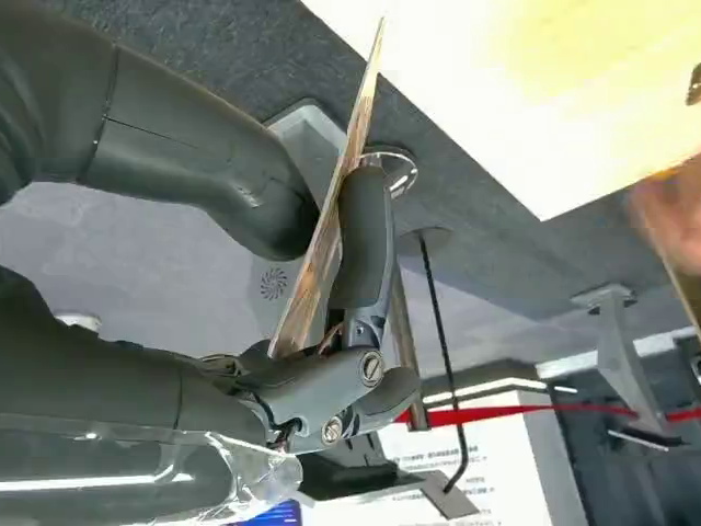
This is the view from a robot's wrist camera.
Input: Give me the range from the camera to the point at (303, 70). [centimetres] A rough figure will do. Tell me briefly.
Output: The range from the camera to the point at (303, 70) is 127 cm.
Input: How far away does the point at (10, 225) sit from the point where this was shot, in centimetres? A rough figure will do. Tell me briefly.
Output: The z-distance from the camera to the point at (10, 225) is 170 cm.
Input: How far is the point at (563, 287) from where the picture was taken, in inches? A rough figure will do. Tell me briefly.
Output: Along the camera's viewing axis, the point at (563, 287) is 129 in out.
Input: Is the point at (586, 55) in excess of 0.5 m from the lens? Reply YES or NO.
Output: NO
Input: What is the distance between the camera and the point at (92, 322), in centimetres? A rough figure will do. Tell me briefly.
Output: The range from the camera to the point at (92, 322) is 276 cm.
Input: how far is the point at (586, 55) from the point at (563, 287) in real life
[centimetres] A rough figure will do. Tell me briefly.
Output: From the point at (563, 287) to the point at (586, 55) it is 319 cm.
